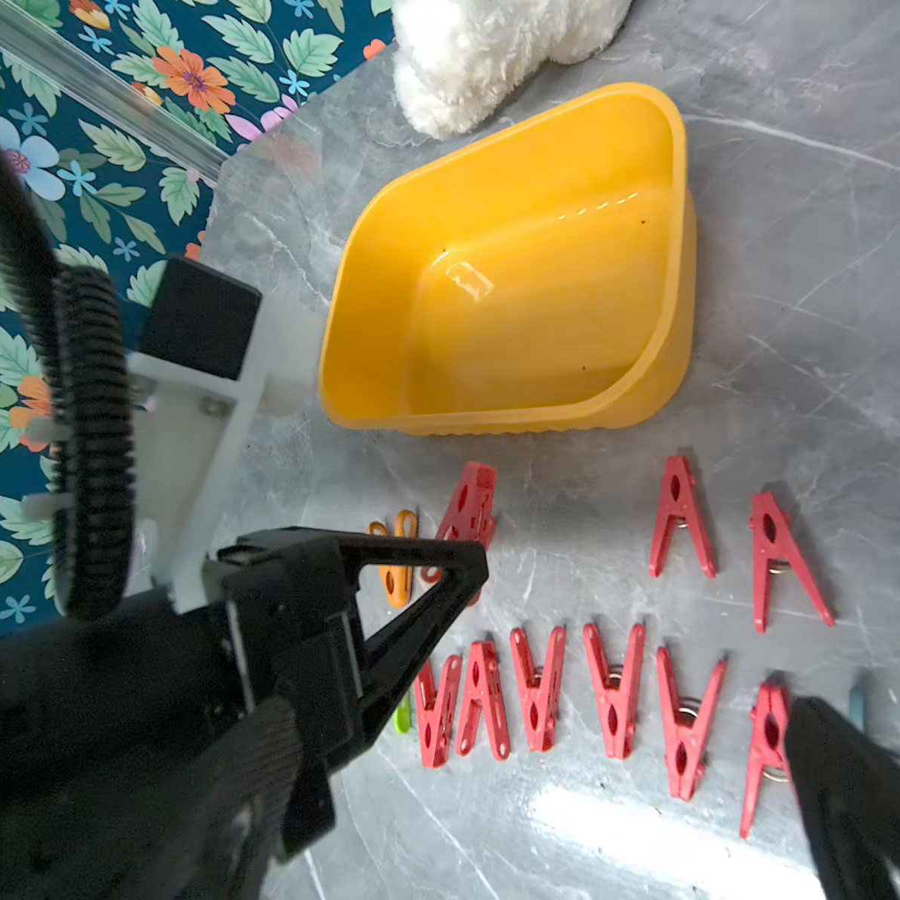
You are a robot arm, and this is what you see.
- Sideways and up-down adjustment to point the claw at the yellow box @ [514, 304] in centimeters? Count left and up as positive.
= [0.9, 1.2]
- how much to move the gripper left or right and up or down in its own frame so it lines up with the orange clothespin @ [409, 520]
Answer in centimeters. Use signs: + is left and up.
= [8.0, -11.2]
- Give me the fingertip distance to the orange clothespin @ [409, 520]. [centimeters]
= 26.2
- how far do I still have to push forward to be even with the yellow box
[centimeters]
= 27.9
